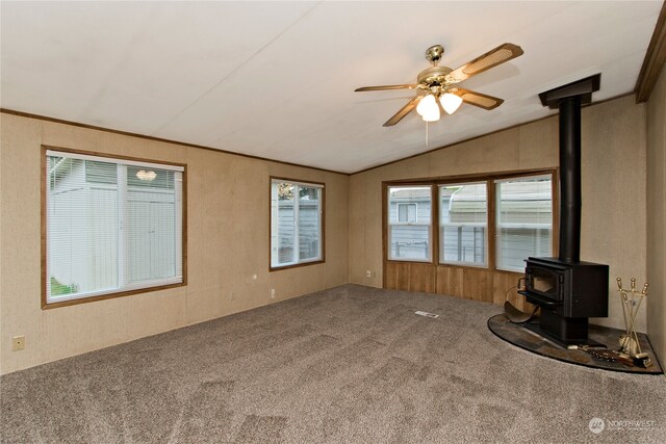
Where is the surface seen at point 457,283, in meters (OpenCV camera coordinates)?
(2.13, 1.05, 5.43)

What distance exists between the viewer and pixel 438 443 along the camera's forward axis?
1.94m

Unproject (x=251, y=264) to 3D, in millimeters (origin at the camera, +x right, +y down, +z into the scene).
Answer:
(-1230, 642, 4762)

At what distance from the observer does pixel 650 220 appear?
3.45 metres

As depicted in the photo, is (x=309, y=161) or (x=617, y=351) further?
(x=309, y=161)

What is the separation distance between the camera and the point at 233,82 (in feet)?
8.48

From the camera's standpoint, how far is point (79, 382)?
103 inches

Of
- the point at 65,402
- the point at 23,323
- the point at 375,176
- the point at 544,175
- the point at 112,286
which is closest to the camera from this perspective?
the point at 65,402

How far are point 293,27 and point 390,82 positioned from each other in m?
1.19

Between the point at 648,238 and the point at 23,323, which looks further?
the point at 648,238

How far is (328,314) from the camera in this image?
450 centimetres

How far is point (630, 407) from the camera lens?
2289 millimetres

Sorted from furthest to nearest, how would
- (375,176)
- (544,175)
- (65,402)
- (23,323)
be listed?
(375,176) → (544,175) → (23,323) → (65,402)

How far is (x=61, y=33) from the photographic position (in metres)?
1.83

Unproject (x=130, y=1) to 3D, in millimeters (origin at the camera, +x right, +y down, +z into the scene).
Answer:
(-1045, -1139, 1633)

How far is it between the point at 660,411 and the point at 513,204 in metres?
3.16

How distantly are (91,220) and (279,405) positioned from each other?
2661mm

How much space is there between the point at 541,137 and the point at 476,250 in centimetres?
195

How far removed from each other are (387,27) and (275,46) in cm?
75

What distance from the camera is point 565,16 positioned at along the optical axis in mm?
2184

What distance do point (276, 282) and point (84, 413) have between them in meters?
3.07

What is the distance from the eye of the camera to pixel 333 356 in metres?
3.14

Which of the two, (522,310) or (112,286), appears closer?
(112,286)
